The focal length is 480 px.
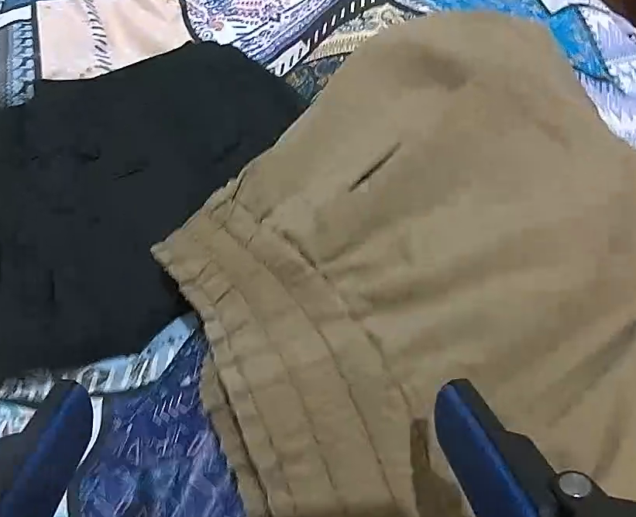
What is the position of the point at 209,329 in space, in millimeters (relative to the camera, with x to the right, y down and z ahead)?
(-42, 28, 182)

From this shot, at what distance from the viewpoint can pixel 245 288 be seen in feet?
0.64

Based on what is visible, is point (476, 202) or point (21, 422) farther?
point (21, 422)

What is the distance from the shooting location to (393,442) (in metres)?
0.13

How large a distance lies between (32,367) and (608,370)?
0.905ft

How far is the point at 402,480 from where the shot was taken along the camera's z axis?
0.406 feet

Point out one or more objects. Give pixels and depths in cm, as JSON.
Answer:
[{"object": "patchwork bedspread", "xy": [136, 503], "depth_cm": 17.4}, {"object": "khaki pants", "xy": [494, 255], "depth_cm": 16.1}]

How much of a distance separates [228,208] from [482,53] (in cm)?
15.9

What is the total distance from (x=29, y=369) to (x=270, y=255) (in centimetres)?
15.8

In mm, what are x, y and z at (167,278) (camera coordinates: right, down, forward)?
(-86, 12, 265)

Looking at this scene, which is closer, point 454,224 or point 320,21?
point 454,224

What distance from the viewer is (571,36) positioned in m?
0.42

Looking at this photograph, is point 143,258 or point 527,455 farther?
point 143,258

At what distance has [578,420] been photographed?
12.8cm

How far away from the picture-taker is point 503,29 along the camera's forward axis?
0.29m

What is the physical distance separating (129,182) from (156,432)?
183 millimetres

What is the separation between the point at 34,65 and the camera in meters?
0.35

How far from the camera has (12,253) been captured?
0.863 feet
